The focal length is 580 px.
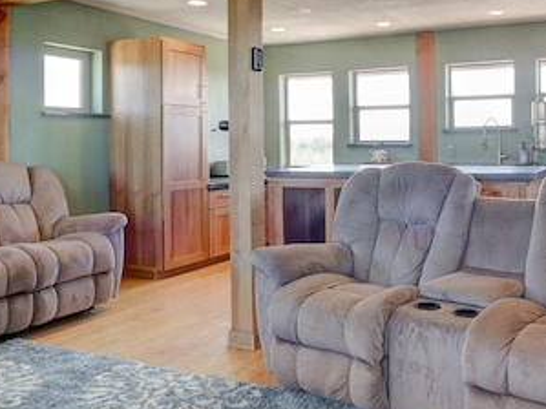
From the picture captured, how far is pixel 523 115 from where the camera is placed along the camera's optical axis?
5.99 meters

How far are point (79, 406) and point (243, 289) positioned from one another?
108cm

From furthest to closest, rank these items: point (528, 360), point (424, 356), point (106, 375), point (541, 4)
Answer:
point (541, 4), point (106, 375), point (424, 356), point (528, 360)

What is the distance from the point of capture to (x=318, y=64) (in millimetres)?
7217

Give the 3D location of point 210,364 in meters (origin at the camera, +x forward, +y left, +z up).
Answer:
(3.36, 0.32, -0.86)

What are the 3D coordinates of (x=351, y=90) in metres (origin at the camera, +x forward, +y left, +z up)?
(7.05, -0.99, 1.42)

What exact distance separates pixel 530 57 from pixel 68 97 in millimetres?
4698

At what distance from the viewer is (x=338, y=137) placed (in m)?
7.22

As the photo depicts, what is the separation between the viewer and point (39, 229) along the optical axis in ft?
15.1

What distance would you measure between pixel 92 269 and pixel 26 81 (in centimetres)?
188

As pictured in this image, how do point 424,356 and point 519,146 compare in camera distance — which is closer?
point 424,356

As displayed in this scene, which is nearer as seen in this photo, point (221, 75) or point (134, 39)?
point (134, 39)

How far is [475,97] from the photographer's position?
625 centimetres

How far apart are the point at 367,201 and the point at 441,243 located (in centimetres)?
52

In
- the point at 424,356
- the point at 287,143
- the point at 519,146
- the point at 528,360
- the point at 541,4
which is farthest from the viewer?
the point at 287,143

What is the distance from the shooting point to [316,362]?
2.68 m

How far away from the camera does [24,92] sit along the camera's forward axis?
16.8 ft

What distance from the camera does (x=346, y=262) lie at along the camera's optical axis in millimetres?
3158

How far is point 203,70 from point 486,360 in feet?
14.6

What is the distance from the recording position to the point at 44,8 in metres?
5.13

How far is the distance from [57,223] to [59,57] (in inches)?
67.8

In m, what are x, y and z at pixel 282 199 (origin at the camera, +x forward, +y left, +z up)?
(4.80, -0.09, 0.05)

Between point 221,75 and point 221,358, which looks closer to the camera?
point 221,358
